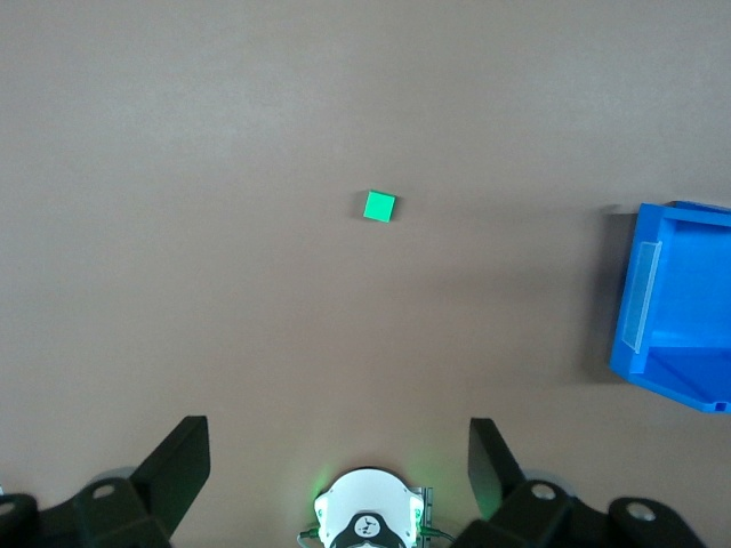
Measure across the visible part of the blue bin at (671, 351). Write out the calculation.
Physical size ≈ 24.9 cm
Edge pixels: (670, 207), (670, 397)
Apparent size = 397 − 207 = 190 px
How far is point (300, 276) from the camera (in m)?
0.660
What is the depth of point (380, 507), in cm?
70.8
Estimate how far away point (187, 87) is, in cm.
59.2
